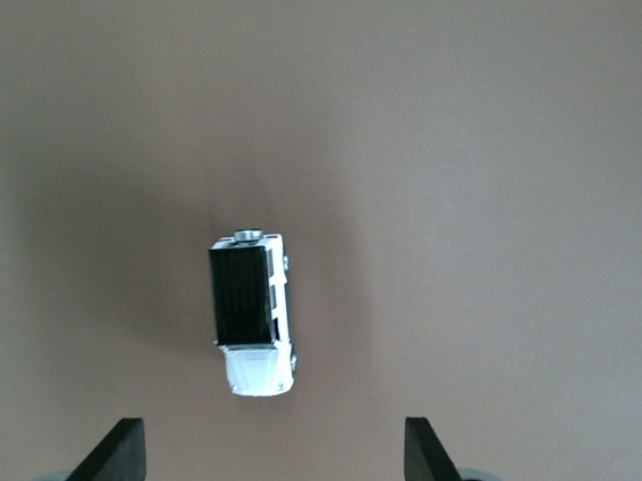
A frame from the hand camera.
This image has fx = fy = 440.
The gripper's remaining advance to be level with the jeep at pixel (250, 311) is 149 millimeters.
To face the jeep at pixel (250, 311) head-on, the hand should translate 27 millimeters to the left and 12 millimeters up.
